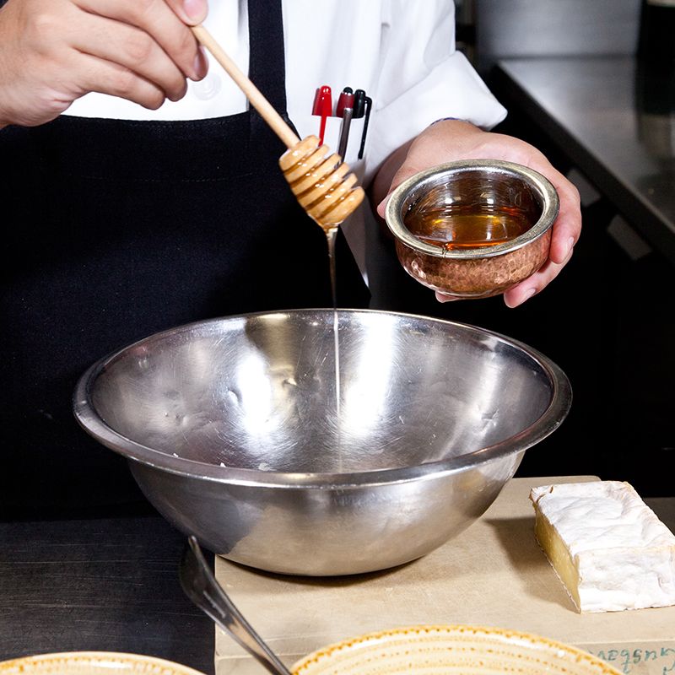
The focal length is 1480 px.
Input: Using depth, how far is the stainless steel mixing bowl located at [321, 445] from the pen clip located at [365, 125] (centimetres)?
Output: approximately 31.9 cm
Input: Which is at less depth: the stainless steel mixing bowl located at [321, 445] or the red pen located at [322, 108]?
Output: the stainless steel mixing bowl
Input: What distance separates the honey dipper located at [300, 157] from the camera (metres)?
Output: approximately 0.860 m
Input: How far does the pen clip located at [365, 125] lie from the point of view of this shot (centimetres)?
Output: approximately 115.5 cm
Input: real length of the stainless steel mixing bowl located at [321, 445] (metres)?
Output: approximately 0.296 m
